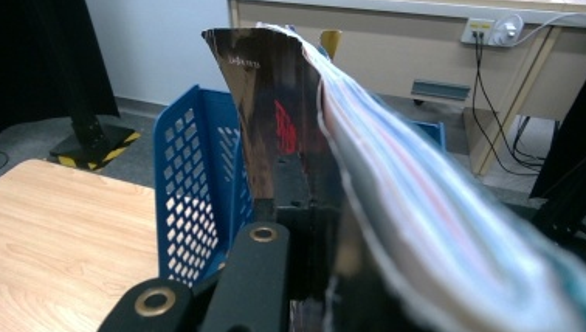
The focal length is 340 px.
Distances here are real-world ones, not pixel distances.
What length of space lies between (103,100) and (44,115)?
1.056ft

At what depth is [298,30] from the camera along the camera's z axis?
137.7 centimetres

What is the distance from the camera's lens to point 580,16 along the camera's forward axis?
3.585 feet

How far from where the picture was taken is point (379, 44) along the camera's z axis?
1.317m

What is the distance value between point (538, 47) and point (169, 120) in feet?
4.404

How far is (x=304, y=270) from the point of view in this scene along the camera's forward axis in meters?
0.088

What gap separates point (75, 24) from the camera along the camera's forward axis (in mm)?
1328

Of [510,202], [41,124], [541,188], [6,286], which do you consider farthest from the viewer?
[41,124]

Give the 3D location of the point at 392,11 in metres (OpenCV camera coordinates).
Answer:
(0.363, -0.563, 1.228)

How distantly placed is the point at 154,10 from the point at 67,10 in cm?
34.7

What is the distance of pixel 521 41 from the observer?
3.843ft

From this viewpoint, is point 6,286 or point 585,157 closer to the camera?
point 6,286

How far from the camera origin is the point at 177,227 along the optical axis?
378 millimetres

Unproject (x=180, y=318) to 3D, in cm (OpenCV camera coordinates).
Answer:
(-1.9, 2.5, 5.5)

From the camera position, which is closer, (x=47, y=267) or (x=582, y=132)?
(x=47, y=267)

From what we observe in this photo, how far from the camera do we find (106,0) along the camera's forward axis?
4.994ft

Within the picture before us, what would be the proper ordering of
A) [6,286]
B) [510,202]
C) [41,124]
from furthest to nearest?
[41,124], [510,202], [6,286]

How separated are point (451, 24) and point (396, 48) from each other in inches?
7.99

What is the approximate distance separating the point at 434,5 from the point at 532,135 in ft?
2.794

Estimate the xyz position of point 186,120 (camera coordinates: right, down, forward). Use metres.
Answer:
(-0.114, -0.049, 0.354)

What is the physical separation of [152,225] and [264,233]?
534mm

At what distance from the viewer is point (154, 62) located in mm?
1677
